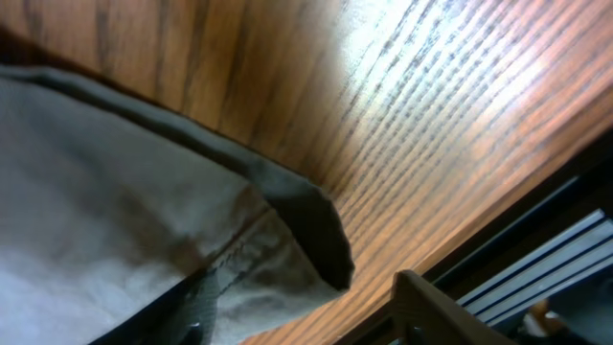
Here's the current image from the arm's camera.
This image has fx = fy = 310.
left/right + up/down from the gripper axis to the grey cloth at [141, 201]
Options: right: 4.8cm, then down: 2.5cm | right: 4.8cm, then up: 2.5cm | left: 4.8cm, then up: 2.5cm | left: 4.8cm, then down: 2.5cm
left: 4.8cm, then up: 2.5cm
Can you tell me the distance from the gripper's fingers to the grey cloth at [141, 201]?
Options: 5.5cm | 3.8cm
5.5cm
